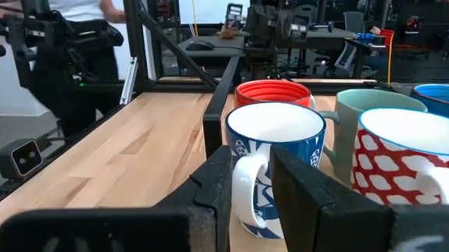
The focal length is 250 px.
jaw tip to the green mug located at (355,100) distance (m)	0.255
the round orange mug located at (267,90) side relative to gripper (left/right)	right
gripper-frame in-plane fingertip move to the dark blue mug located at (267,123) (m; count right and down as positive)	+0.023, +0.032
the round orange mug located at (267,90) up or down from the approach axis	down
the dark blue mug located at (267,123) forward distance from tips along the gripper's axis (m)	0.112
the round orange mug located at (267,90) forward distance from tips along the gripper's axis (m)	0.225
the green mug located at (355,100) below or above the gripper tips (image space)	above
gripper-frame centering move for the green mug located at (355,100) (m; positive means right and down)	+0.146, +0.040
